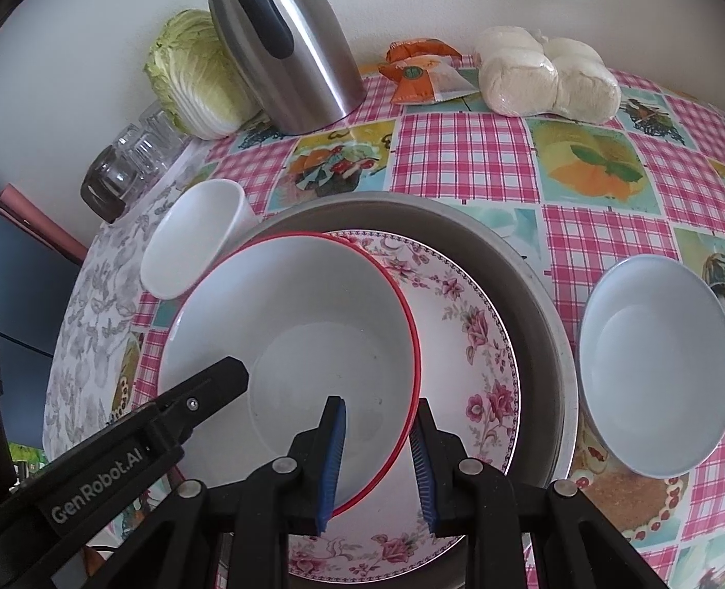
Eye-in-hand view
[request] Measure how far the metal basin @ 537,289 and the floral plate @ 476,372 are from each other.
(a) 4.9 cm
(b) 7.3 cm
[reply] a
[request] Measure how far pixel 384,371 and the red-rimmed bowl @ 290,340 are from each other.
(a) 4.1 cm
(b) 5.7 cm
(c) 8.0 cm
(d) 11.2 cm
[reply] b
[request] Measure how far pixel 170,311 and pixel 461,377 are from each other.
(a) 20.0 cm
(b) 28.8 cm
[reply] b
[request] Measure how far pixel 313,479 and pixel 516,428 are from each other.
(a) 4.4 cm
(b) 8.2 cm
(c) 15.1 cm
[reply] b
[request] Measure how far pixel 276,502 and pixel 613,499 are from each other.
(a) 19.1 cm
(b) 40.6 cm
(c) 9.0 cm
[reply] a
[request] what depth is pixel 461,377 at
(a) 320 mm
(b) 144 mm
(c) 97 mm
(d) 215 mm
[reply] b
